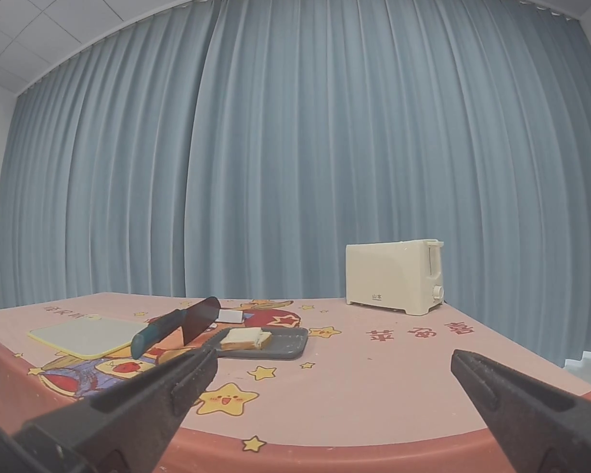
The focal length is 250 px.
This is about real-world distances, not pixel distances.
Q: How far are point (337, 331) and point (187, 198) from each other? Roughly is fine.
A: 1.2 m.
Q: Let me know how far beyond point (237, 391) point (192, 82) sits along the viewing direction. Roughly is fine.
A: 1.2 m.
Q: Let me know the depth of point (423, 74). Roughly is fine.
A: 1.2 m.
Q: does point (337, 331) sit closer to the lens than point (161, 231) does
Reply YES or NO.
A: YES.
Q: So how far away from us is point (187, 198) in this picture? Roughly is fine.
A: 1.3 m.
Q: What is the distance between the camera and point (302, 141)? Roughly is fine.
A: 1.3 m.
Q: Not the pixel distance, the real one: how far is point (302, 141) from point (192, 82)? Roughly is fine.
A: 0.9 m.
